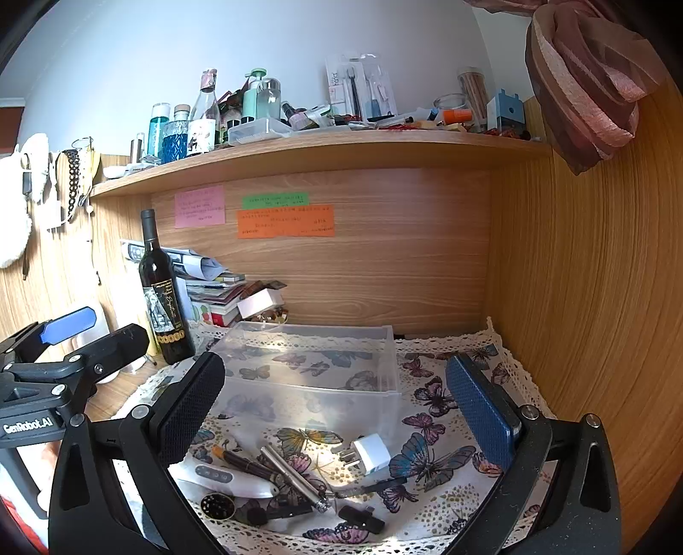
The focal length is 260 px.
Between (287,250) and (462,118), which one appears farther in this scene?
(287,250)

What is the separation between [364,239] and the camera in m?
0.502

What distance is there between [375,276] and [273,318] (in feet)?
0.718

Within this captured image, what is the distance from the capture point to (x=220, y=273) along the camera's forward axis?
51.9 cm

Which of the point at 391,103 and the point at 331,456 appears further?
the point at 391,103

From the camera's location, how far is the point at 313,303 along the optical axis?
21.73 inches

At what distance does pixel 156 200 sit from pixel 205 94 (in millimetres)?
345

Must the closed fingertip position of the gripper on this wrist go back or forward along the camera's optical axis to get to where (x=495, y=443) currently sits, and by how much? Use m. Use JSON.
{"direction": "back", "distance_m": 0.069}

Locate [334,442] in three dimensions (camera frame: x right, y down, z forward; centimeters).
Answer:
(-0.2, 18.4, 26.7)

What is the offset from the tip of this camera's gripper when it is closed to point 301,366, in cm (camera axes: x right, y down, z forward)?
(-5.9, 10.2, 29.7)

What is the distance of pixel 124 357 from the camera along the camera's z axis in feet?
0.323

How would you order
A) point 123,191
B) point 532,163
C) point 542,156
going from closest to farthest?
point 542,156
point 532,163
point 123,191

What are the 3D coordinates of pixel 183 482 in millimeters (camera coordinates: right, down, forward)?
(-164, 213, 187)

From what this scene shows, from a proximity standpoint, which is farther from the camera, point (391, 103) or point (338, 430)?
point (391, 103)

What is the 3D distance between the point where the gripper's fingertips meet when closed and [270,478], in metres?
0.188

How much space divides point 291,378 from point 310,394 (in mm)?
138

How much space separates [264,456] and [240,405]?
0.244ft

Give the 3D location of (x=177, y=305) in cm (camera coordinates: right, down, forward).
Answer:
(-28.7, 4.0, 41.5)

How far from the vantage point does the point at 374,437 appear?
23.6 cm

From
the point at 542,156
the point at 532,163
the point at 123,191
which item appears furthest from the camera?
the point at 123,191

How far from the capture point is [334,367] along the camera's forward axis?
16.60 inches

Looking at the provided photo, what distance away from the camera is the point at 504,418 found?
2.39 inches

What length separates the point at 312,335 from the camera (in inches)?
16.52

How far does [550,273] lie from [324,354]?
38.5 centimetres

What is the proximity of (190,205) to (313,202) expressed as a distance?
0.963 feet

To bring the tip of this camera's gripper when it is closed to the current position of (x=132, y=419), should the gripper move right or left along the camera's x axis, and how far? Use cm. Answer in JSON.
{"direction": "left", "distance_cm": 6.4}

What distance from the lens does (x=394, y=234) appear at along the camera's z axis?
0.491 metres
